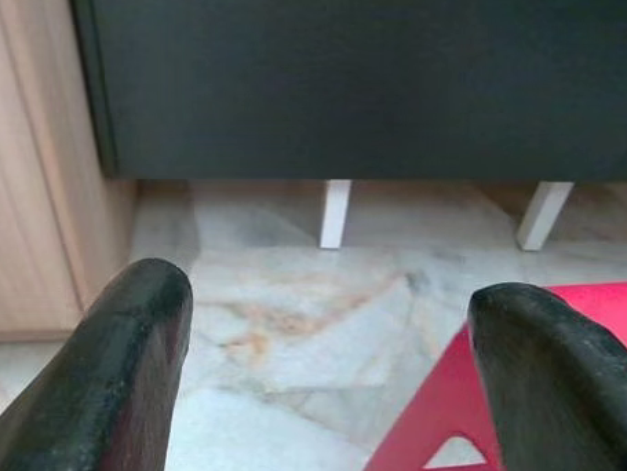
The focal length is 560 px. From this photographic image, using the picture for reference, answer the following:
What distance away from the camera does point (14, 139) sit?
54.6cm

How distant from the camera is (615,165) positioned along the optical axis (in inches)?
36.00

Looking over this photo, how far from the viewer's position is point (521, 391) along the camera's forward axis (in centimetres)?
8.5

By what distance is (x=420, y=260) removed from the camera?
3.518ft

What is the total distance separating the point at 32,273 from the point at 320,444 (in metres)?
0.436

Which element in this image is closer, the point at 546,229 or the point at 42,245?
the point at 42,245

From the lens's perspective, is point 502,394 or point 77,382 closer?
point 77,382

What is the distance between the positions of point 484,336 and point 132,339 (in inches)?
2.43

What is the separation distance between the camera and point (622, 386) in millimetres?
67

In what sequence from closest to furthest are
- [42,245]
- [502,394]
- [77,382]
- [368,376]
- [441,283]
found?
[77,382], [502,394], [42,245], [368,376], [441,283]

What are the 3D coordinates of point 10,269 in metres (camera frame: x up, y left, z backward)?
(-0.041, 0.366, -0.653)

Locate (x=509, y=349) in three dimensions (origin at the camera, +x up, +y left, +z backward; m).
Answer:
(-0.018, -0.031, -0.091)

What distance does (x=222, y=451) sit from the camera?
727 mm

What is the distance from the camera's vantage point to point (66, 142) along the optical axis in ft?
2.021

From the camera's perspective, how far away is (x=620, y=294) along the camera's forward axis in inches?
14.62

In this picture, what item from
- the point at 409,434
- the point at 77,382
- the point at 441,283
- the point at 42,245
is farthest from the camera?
the point at 441,283

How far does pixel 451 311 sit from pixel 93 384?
0.958m

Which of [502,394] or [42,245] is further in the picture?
[42,245]

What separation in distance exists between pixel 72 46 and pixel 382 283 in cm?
62.5

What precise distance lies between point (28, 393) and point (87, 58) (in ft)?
2.297

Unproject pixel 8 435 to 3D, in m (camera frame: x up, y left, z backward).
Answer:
(-0.021, 0.033, -0.057)

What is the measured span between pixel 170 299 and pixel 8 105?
0.528m

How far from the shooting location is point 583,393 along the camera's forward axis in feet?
0.228
